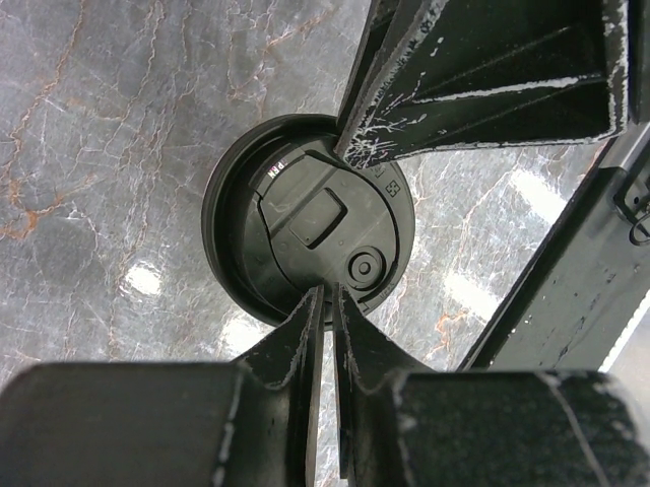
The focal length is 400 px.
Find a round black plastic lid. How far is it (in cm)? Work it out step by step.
Pixel: (295, 222)
Opposite edges: (202, 231), (411, 203)
Size in pixels = √((411 − 202)² + (231 − 203)²) = 211 px
True size ≈ 8.1 cm
Distance from the camera = focal length × true size / size in pixels = 400 × 8.1 / 211 = 15.4 cm
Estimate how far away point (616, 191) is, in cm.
34.2
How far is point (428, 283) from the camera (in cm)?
29.5
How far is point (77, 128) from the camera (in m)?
0.207
